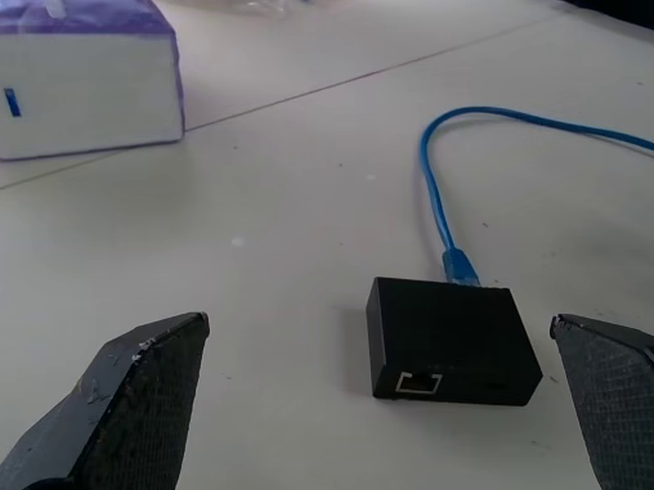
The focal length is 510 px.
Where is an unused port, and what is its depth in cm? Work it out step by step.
Pixel: (421, 383)
Opposite edges: (398, 382), (438, 384)
Size in the image = √((438 − 398)² + (384 − 382)²) = 40 px
Actual size ≈ 1.3 cm
Distance = focal length × actual size ÷ size in the image = 510 × 1.3 ÷ 40 = 16.6 cm
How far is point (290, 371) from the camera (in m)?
0.165
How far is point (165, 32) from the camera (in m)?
0.221
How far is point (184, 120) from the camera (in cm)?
26.5
